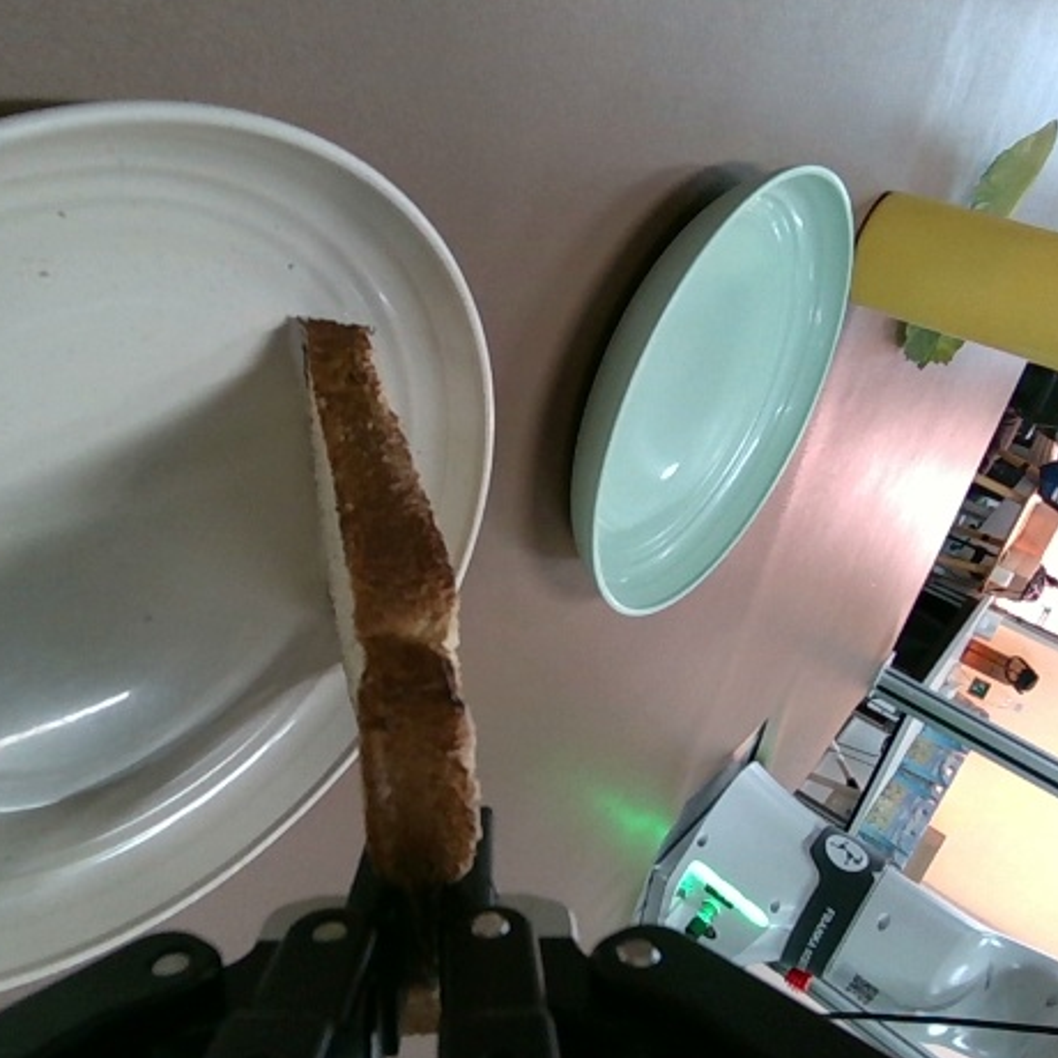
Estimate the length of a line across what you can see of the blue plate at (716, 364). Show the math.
True size ≈ 18.9 cm
Edge pixels: (613, 605), (801, 168)
Apparent size = √((801 - 613)² + (605 - 168)²) = 476 px
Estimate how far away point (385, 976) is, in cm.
12.8
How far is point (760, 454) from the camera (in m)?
0.47
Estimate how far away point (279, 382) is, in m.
0.22
